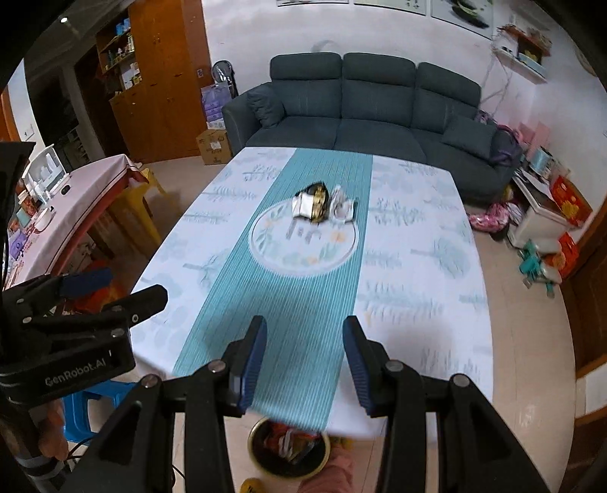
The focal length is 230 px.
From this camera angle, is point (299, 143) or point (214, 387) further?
point (299, 143)

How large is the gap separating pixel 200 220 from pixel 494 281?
4.927ft

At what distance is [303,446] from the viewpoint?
2.002 ft

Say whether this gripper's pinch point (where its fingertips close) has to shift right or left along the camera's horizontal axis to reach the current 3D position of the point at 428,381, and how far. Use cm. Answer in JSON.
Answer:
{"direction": "right", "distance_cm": 4.3}

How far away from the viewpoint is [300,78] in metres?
1.449

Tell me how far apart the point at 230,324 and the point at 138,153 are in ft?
10.270

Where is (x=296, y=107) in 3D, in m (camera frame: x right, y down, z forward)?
(-0.064, -1.228, 1.569)

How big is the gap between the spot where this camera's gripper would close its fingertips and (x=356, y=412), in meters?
0.200

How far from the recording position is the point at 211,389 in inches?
2.57

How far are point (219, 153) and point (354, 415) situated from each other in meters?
2.179

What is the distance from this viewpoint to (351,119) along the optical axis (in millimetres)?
1570

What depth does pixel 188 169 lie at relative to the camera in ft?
6.547

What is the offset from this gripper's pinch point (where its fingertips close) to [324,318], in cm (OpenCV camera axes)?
(2.8, 4.6, 19.7)

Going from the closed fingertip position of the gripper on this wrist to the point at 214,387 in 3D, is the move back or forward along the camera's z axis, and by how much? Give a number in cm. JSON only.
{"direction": "back", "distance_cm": 6.2}

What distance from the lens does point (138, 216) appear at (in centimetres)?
113.3

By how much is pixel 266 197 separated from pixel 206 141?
70.02 inches

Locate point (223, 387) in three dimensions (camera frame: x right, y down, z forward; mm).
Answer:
(-29, 46, 71)

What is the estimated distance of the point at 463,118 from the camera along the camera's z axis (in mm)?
1173

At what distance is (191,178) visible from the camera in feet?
6.154

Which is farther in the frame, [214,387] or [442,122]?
[442,122]

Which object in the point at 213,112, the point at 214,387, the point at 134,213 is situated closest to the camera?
the point at 214,387

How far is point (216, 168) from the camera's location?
75.96 inches

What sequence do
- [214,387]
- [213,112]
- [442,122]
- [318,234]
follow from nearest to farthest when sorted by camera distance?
[214,387]
[318,234]
[442,122]
[213,112]

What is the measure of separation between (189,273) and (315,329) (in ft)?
0.810

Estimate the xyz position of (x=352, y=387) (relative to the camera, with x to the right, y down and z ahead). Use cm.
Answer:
(6.1, 16.2, 26.3)

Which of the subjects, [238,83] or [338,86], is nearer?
[338,86]

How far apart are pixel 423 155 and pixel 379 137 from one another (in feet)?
1.049
